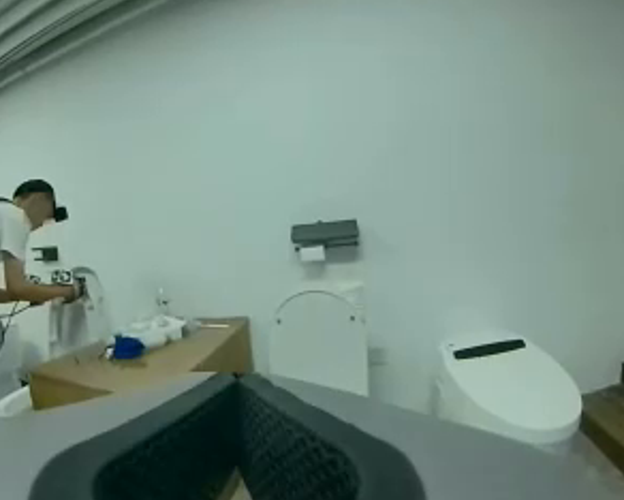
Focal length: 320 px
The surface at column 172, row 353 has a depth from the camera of 111 cm.
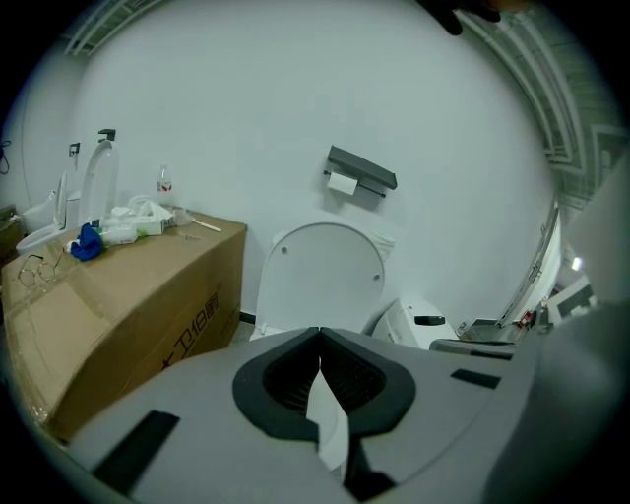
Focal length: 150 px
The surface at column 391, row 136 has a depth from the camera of 49 cm.
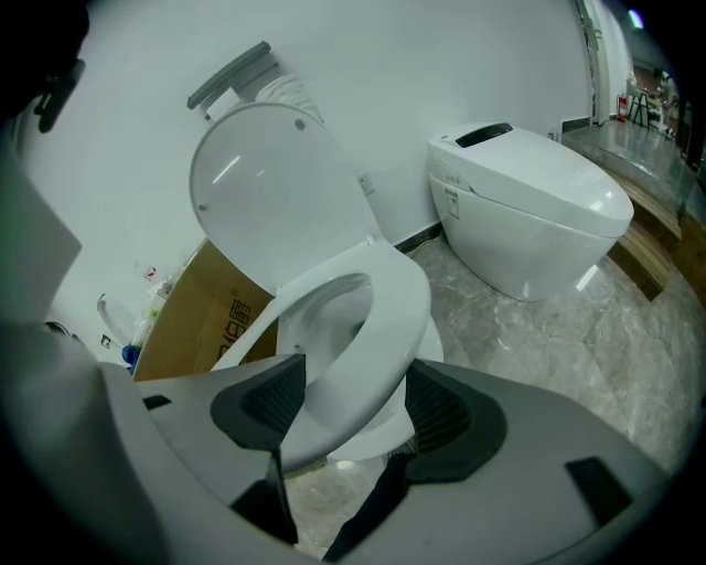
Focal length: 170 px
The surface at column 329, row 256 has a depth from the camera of 41 cm.
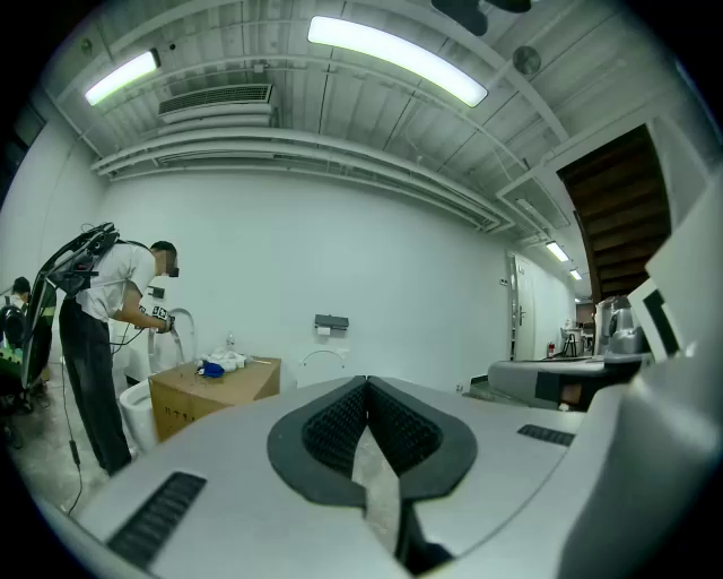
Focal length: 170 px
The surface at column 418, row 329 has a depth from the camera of 170 cm.
